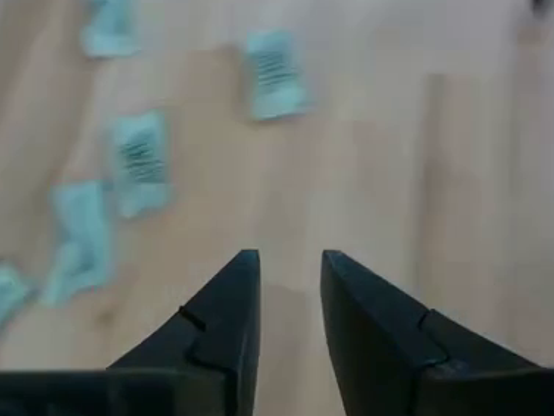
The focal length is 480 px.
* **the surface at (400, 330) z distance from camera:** 7.0 cm.
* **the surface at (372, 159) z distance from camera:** 25.1 cm.
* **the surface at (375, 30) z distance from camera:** 27.9 cm.
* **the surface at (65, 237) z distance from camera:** 22.0 cm.
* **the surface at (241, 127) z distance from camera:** 25.3 cm.
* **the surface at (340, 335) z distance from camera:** 9.2 cm.
